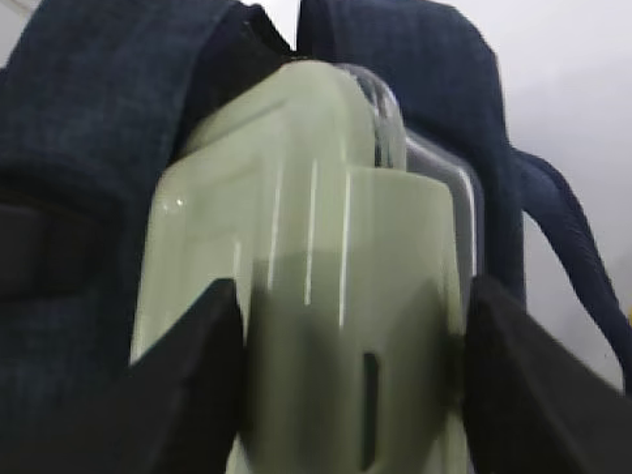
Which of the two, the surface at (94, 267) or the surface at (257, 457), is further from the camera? The surface at (94, 267).
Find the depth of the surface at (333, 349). 0.097 m.
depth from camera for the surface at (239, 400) 0.114 m.
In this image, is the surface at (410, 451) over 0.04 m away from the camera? Yes.
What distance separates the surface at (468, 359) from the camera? 0.110 m.
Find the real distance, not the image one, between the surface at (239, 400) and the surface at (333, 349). 0.026 m.
